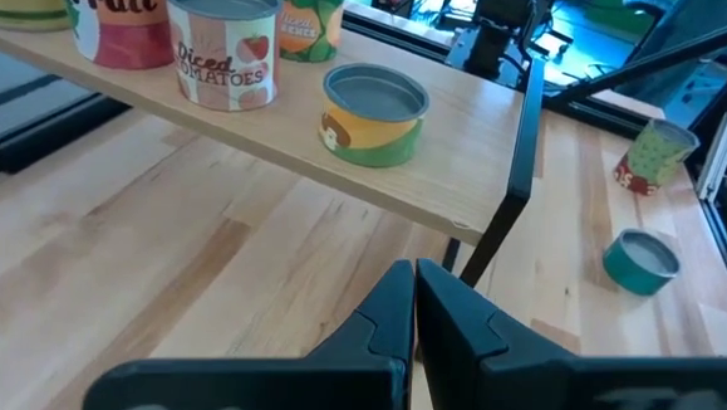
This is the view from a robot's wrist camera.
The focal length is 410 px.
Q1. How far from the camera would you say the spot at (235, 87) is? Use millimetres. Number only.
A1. 245

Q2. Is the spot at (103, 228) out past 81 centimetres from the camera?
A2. No.

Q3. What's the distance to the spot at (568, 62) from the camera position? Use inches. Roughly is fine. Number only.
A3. 116

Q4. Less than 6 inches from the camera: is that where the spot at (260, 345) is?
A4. No.

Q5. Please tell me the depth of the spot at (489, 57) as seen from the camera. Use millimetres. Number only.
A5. 685

